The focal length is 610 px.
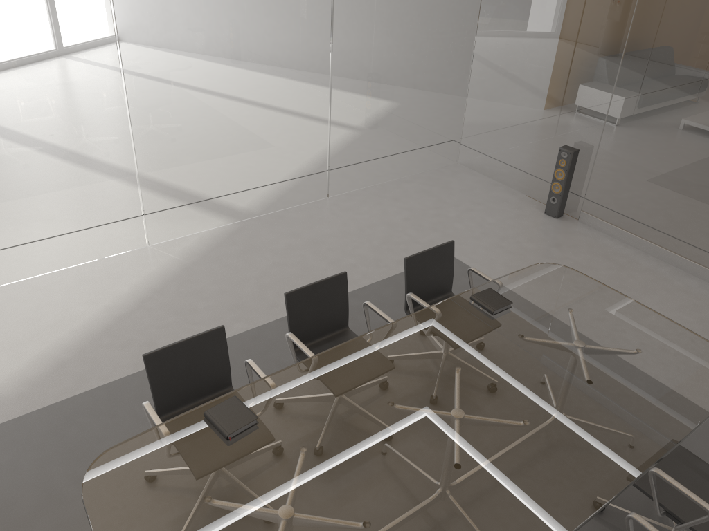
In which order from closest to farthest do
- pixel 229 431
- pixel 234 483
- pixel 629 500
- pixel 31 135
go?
pixel 234 483 → pixel 229 431 → pixel 629 500 → pixel 31 135

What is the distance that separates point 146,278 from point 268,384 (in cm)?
240

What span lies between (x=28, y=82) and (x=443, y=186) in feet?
13.3

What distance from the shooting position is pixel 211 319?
4.46 m

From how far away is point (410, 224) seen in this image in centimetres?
588

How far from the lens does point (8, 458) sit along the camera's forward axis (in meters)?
3.32

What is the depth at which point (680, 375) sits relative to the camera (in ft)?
10.1

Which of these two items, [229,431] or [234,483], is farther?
[229,431]

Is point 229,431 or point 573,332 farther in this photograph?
point 573,332

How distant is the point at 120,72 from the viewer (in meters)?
4.51

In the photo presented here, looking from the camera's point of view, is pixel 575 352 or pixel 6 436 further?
pixel 6 436

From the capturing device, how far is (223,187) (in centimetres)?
548

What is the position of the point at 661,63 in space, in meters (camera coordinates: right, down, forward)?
(2.51, -1.65, 5.03)

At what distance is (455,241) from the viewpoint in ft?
18.5

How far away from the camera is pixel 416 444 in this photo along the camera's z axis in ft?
8.54

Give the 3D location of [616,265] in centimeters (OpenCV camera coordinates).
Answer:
(230, 0, 540)

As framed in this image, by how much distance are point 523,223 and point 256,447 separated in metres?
4.18

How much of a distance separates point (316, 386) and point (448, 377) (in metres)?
0.64

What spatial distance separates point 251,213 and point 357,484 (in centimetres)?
378

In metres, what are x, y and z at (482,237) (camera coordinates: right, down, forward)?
(1.19, -0.26, 5.72)

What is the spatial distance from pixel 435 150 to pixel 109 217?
11.9 ft

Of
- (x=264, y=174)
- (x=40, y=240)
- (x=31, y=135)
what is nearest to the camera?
(x=31, y=135)

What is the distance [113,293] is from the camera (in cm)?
468
